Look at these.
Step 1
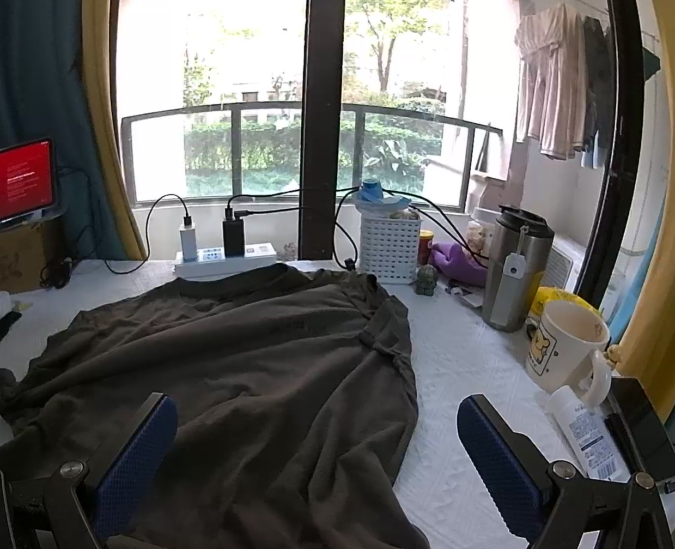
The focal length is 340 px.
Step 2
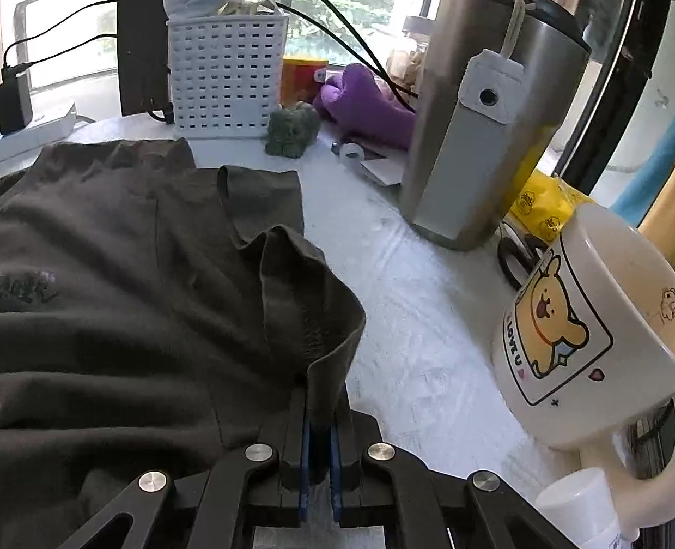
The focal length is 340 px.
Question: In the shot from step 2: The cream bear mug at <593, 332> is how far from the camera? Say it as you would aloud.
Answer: Ninety-one millimetres

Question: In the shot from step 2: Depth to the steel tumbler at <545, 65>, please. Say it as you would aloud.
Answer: One hundred eight millimetres

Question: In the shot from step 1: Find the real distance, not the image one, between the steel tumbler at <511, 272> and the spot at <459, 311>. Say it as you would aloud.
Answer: One hundred nineteen millimetres

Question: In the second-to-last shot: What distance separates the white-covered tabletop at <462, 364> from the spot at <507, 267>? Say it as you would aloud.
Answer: One hundred thirty-six millimetres

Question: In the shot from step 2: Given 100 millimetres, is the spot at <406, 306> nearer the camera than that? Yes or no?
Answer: No

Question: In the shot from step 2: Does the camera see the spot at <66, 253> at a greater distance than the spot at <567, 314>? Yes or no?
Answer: Yes

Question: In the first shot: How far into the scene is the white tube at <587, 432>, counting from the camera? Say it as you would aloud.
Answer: Two hundred thirty-five millimetres

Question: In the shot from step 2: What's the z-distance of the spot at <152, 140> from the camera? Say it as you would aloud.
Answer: Two hundred thirty-nine millimetres

